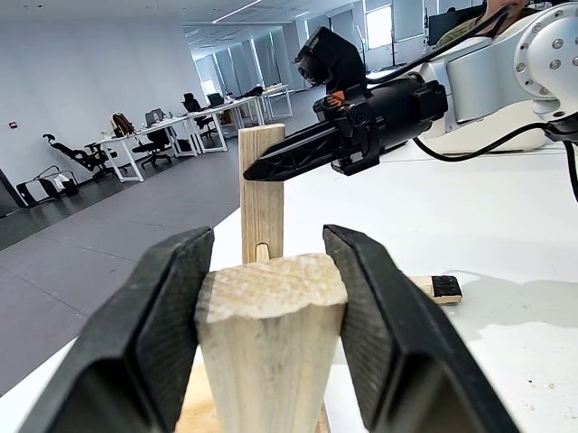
Q: depth of pixel <4, 414>
(in meters) Digits only.
A: 0.309
Q: Report the depth value at pixel <566, 326>. (in meters) Digits only.
A: 0.253
Q: Which one is farther, camera-wise: pixel <463, 95> or pixel <228, 405>?
A: pixel <463, 95>
Q: How far is pixel <321, 402> from me, looking through this camera (meters)? Digits only.
A: 0.100
Q: I'm trying to tell which is farther from the camera, pixel <455, 309> or pixel <470, 71>.
A: pixel <455, 309>
Q: So how far is pixel <455, 309> from pixel <228, 405> (meters)? Digits only.
A: 0.293
Q: Say how far pixel <463, 95> is from pixel <321, 402>. (in meters) Digits only.
A: 0.245
